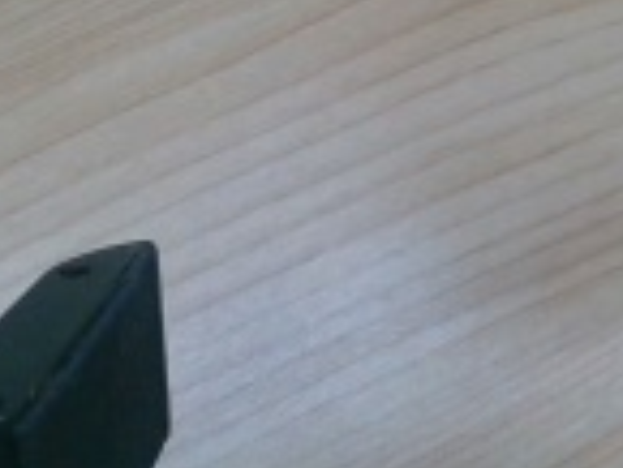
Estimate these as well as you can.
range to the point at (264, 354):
148 mm
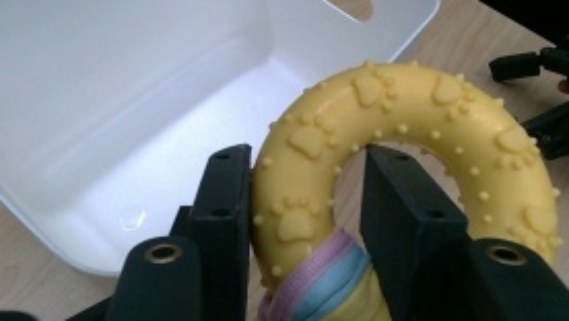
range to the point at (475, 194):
89 mm
